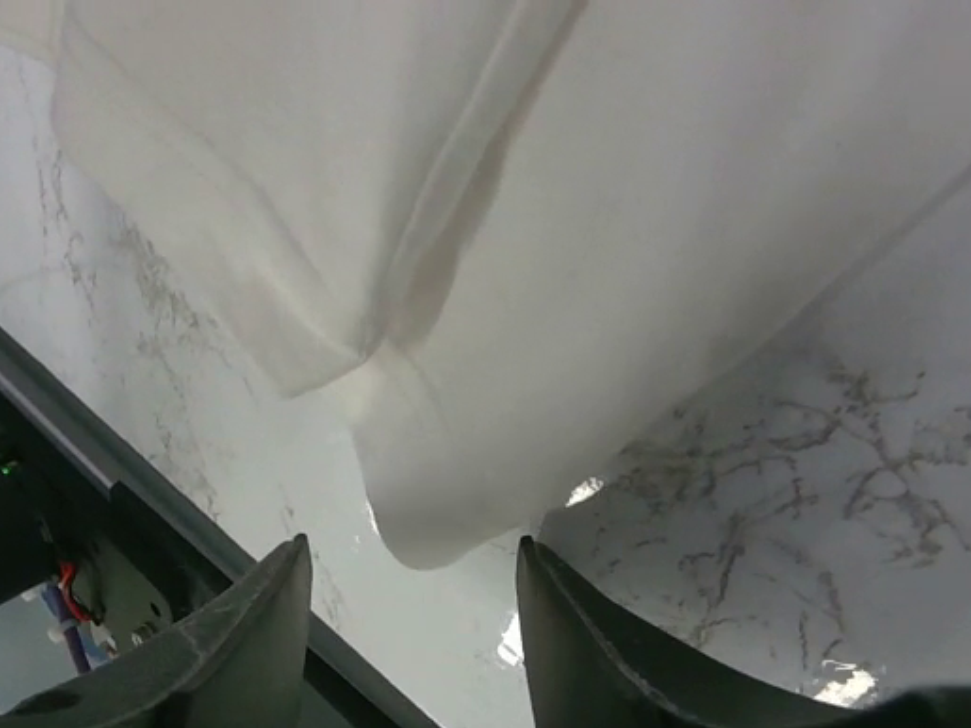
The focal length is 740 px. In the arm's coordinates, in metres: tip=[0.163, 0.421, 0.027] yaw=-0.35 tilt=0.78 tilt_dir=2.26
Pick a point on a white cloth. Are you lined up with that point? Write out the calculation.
White cloth: pixel (700, 159)
Where the gripper would land, going straight down: (463, 521)
Gap right in the picture ≈ 0.039 m
Gap up in the picture ≈ 0.077 m
Picture right, in the arm's axes = (cos(yaw), sin(yaw)) = (cos(-0.35), sin(-0.35)) = (0.939, -0.343)
Picture up, in the arm's axes = (-sin(yaw), cos(yaw)) = (0.343, 0.939)
Move = gap right × picture right + gap up × picture up = 0.039 × (0.939, -0.343) + 0.077 × (0.343, 0.939) = (0.063, 0.059) m
Goal = tip + move = (0.163, 0.421) + (0.063, 0.059) = (0.226, 0.480) m
Distance to move = √(0.063² + 0.059²) = 0.086 m
Lined up (within 0.02 m)? 0.086 ≥ 0.02, so no
